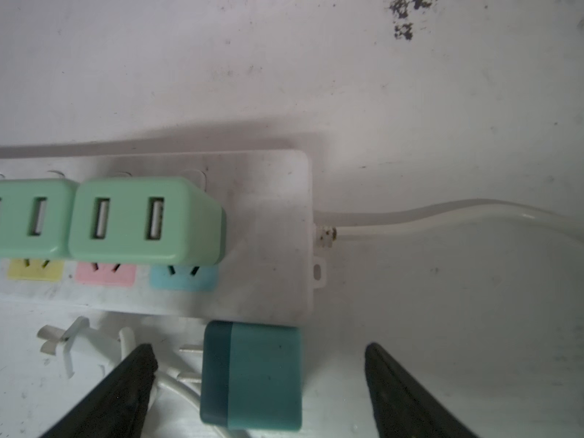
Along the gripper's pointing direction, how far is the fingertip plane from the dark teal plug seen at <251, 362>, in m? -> 0.009m.
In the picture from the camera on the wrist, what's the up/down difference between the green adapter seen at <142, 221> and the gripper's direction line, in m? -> 0.052m up.
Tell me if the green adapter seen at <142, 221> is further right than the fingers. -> No.
